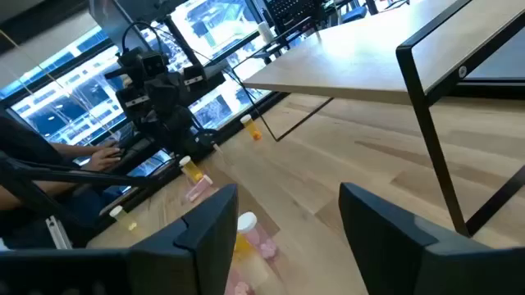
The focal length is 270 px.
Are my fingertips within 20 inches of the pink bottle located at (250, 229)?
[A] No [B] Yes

B

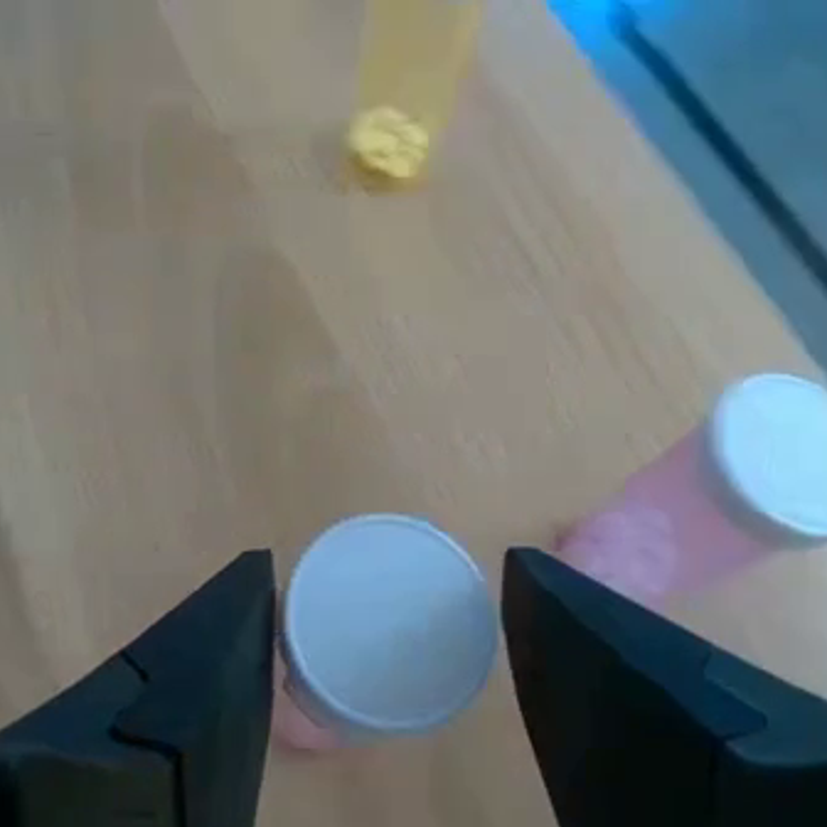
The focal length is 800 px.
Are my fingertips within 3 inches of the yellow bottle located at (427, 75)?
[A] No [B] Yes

A

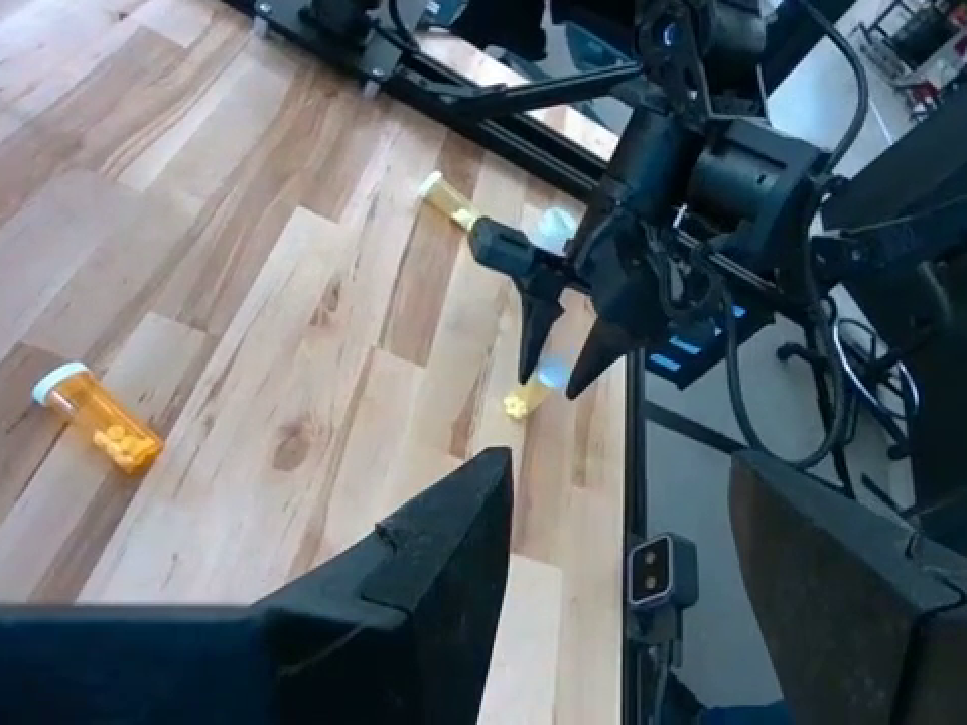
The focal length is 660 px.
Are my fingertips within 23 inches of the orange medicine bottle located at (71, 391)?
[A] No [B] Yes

B

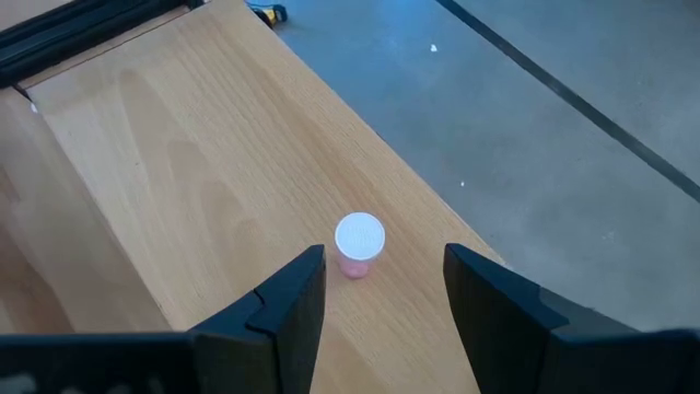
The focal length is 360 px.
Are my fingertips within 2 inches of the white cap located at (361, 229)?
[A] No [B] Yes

A

